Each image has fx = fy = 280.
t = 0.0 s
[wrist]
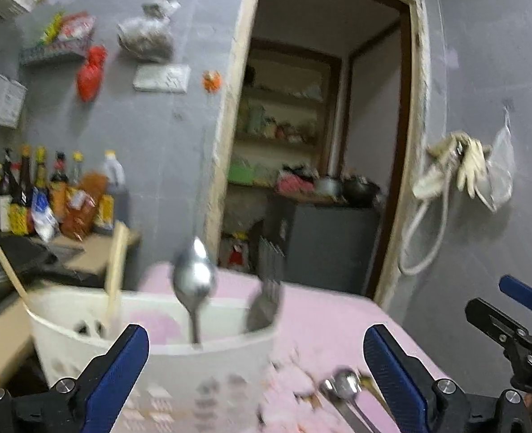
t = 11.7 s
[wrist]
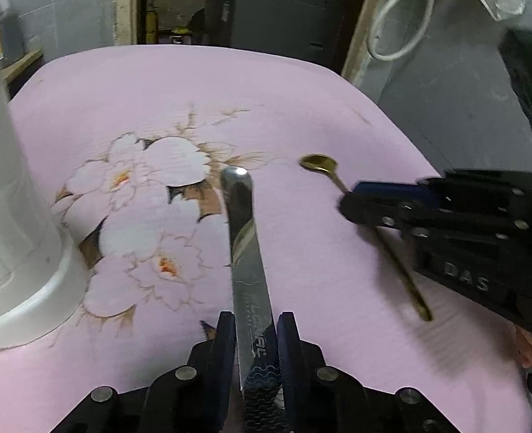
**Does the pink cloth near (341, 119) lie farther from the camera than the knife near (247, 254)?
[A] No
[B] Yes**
[B]

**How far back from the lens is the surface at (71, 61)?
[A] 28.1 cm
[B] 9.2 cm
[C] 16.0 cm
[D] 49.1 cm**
[A]

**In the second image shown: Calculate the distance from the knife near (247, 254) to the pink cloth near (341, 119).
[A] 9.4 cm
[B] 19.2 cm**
[B]

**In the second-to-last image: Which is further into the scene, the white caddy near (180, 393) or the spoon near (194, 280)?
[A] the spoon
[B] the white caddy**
[A]

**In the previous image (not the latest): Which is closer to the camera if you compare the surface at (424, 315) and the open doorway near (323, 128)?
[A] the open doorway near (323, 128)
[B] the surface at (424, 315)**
[B]

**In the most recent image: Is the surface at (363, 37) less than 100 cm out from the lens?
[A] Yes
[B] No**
[A]

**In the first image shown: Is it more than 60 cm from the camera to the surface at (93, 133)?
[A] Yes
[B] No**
[A]

